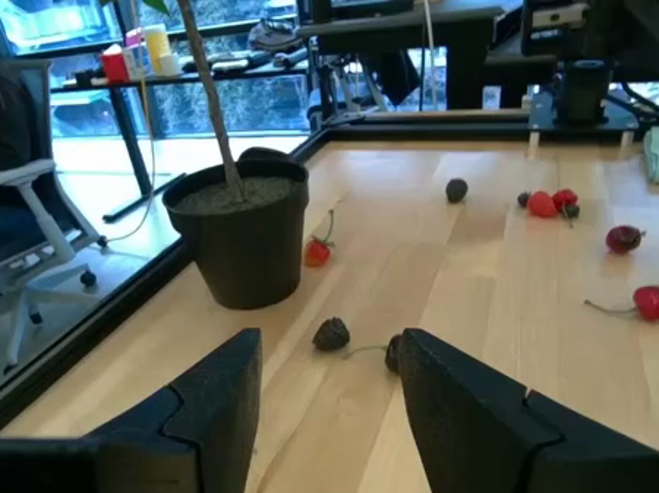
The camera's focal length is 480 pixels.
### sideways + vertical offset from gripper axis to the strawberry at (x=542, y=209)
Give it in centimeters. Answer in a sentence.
The sideways and vertical offset from the gripper's axis to the strawberry at (x=542, y=209) is 23.4 centimeters to the right and 4.8 centimeters down.

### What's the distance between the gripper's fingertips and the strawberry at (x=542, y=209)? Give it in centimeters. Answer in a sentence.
The separation between the fingertips and the strawberry at (x=542, y=209) measures 42.9 centimeters.

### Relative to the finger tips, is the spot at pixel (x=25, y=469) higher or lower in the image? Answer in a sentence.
The spot at pixel (x=25, y=469) is lower in the image.

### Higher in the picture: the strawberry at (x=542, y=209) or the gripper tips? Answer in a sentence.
The strawberry at (x=542, y=209) is higher in the picture.

